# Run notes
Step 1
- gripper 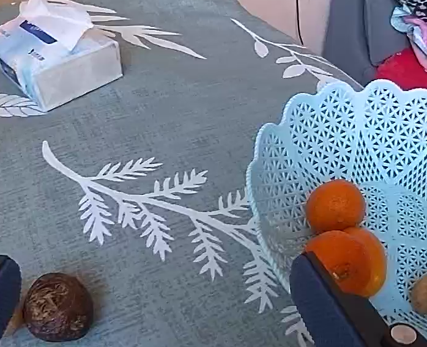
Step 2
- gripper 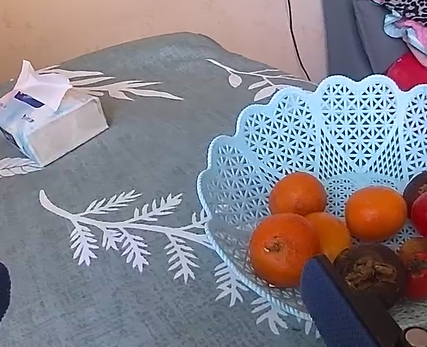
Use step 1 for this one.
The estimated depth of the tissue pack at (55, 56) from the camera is 29.0 centimetres.
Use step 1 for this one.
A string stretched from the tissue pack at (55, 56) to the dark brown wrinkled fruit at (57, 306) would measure 21.5 centimetres.
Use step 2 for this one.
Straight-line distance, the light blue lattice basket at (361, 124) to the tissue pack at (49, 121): 28.7 centimetres.
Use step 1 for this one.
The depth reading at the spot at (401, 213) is 25.4 centimetres.
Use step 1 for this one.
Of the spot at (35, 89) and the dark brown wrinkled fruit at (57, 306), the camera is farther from the spot at (35, 89).
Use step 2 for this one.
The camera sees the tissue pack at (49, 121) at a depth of 34.3 centimetres.
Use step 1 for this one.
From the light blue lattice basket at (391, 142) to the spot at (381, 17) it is 126.1 centimetres.
